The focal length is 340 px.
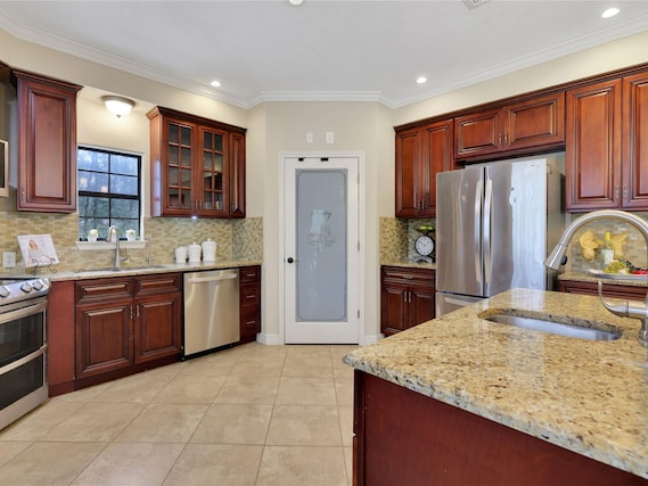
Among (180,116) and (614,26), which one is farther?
(180,116)

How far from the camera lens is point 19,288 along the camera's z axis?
2118 mm

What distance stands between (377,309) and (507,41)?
2.80 m

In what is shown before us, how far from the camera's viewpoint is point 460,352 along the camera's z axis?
2.97 ft

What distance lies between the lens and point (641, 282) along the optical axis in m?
2.42

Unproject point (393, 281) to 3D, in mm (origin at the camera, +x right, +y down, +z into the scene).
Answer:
(770, 433, 3827)

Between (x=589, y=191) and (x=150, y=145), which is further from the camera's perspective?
(x=150, y=145)

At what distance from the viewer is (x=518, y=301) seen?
161cm

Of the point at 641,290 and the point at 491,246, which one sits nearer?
the point at 641,290

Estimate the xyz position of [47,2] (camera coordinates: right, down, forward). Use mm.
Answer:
(-1928, -1673, 2283)

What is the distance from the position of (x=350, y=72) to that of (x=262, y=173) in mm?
1404

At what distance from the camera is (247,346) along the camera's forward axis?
373 centimetres

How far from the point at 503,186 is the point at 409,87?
155cm

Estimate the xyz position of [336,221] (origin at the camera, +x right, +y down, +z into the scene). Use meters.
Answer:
(0.14, -0.25, 3.88)

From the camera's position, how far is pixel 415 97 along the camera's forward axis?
3.89 metres

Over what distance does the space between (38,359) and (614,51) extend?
493 cm

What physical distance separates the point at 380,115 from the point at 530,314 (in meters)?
3.06

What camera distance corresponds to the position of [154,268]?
124 inches

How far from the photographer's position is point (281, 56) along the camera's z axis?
120 inches

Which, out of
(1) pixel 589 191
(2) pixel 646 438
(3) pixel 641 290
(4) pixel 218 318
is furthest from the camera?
(4) pixel 218 318

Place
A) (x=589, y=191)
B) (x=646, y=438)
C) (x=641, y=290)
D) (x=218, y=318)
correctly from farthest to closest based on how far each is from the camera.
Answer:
(x=218, y=318) → (x=589, y=191) → (x=641, y=290) → (x=646, y=438)

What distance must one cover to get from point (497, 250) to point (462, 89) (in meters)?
1.76

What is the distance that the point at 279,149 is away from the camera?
3836mm
